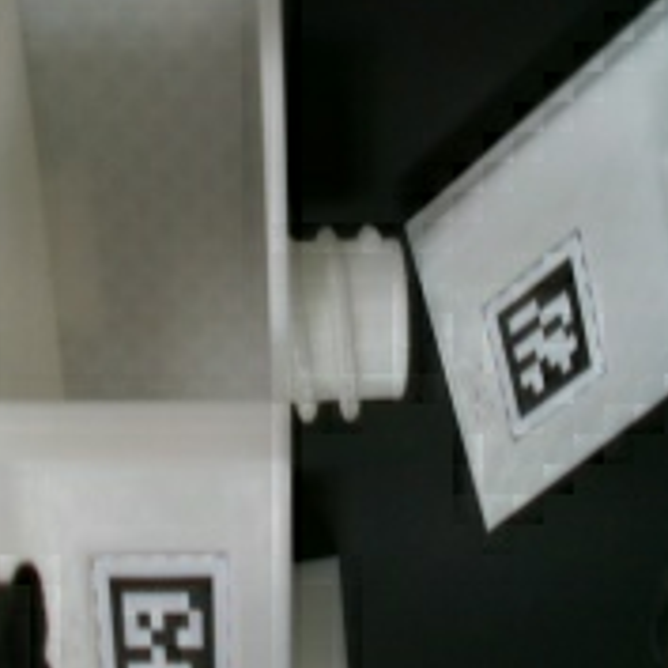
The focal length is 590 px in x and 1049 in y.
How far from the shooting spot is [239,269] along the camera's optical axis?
0.159 meters

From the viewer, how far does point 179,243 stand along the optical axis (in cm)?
15.5

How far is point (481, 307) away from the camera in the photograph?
0.156 meters

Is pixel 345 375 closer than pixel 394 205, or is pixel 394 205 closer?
pixel 345 375

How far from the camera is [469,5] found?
0.148 metres

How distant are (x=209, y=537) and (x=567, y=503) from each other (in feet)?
0.397

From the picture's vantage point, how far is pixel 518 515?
18.8 centimetres

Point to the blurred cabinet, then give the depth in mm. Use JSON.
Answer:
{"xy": [88, 194], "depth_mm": 150}

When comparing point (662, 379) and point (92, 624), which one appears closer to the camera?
point (92, 624)

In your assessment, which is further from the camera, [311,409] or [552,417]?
[552,417]

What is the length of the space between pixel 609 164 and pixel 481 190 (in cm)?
3.1

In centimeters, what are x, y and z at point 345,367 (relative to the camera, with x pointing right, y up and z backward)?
(0.2, -0.4, -12.5)

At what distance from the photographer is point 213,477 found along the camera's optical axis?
0.364ft

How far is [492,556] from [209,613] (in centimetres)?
10.4

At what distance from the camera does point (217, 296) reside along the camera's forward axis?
0.160m

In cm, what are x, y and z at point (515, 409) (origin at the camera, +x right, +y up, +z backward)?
(4.9, -1.1, -16.4)

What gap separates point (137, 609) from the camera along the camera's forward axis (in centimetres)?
11.7
